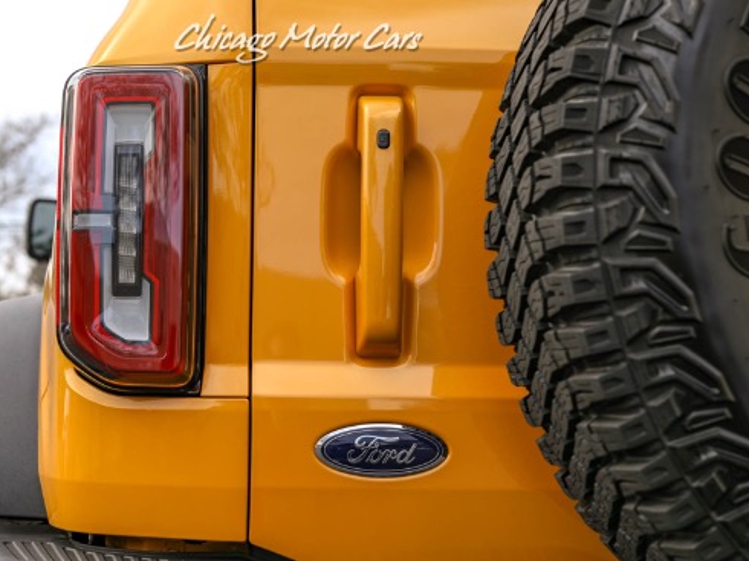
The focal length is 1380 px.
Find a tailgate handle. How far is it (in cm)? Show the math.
Position in the image: (379, 228)
Edges: (379, 97), (379, 356)
Apparent size = 356 − 97 = 259 px
Real size ≈ 23.8 cm
Depth = focal length × real size ÷ apparent size = 1380 × 23.8 ÷ 259 = 126.8 cm
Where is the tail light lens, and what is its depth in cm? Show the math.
Position in the image: (130, 226)
Edges: (130, 71), (130, 389)
Apparent size = 389 − 71 = 318 px
Real size ≈ 29.2 cm
Depth = focal length × real size ÷ apparent size = 1380 × 29.2 ÷ 318 = 126.7 cm
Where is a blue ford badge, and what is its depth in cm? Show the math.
Position in the image: (381, 450)
Edges: (314, 448), (447, 451)
Apparent size = √((447 − 314)² + (451 − 448)²) = 133 px
Real size ≈ 12.1 cm
Depth = focal length × real size ÷ apparent size = 1380 × 12.1 ÷ 133 = 125.5 cm
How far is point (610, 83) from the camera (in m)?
1.096
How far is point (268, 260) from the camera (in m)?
1.285
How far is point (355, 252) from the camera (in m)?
1.294
